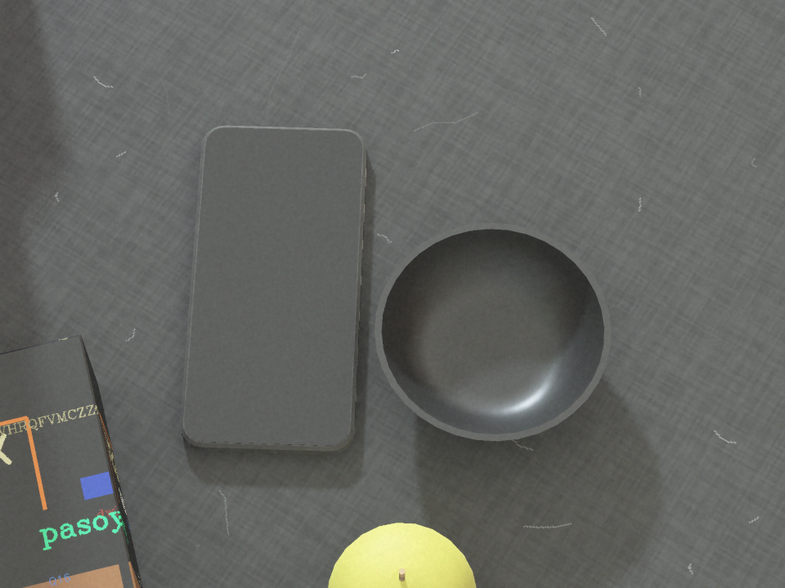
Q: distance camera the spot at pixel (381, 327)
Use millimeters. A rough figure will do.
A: 981
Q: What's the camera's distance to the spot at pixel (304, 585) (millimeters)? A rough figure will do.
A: 967
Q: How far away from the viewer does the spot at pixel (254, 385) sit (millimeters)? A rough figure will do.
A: 995
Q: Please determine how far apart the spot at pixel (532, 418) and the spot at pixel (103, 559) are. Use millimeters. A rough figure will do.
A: 196
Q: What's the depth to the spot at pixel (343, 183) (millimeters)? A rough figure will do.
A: 1033
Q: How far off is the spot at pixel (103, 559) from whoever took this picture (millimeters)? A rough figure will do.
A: 911
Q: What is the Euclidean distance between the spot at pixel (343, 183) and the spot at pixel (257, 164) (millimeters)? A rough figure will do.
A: 40
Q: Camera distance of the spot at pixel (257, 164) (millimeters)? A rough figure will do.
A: 1037
